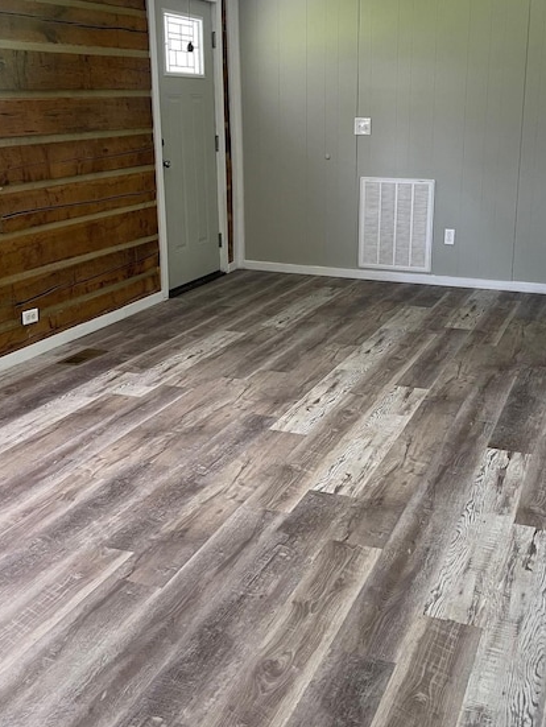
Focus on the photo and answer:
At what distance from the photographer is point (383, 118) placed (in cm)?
601

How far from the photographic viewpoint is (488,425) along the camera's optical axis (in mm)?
3613

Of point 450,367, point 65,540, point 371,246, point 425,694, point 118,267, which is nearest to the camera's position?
point 425,694

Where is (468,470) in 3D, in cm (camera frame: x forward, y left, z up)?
(321, -78, -42)

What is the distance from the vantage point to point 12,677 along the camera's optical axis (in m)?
2.16

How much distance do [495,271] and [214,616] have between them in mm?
4308

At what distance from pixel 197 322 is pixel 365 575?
2.97 m

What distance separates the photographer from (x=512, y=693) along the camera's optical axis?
6.75ft

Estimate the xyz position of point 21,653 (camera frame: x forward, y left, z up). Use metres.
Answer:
(2.25, 0.67, -0.77)

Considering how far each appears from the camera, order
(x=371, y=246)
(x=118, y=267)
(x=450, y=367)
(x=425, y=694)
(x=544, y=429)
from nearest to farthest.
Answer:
1. (x=425, y=694)
2. (x=544, y=429)
3. (x=450, y=367)
4. (x=118, y=267)
5. (x=371, y=246)

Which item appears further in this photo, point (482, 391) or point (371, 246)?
point (371, 246)

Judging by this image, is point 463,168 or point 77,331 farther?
point 463,168

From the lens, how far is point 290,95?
6.26 m

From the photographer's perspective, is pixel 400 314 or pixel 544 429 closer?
pixel 544 429

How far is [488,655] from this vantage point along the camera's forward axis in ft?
7.20

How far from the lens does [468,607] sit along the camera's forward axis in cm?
239

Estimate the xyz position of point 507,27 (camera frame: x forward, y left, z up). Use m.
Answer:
(5.47, -1.64, 2.36)

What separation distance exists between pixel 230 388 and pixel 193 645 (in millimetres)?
1953

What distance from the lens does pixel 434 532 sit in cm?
279

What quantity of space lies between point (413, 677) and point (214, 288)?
4.39 metres

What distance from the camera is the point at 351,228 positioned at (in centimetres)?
640

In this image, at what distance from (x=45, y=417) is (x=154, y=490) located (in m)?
0.94

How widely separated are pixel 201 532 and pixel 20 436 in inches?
46.9
